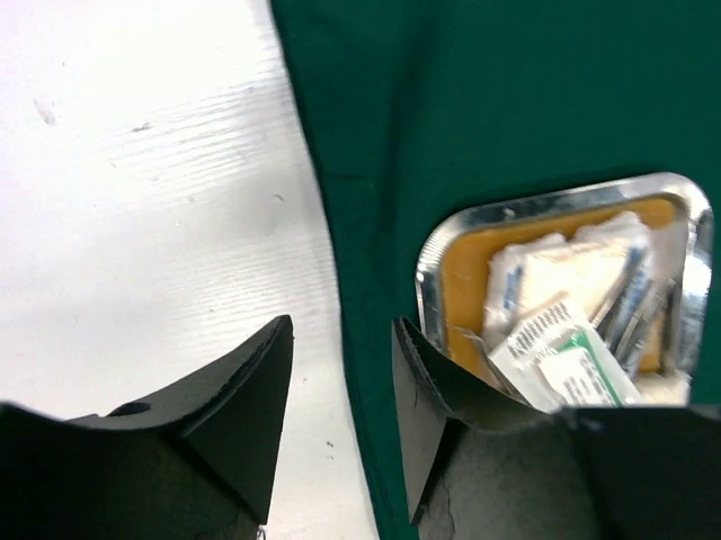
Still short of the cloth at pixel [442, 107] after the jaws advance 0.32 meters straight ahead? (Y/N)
N.
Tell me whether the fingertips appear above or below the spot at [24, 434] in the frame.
Above.
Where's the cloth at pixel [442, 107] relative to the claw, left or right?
Right.
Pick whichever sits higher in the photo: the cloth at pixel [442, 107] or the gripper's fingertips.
The cloth at pixel [442, 107].
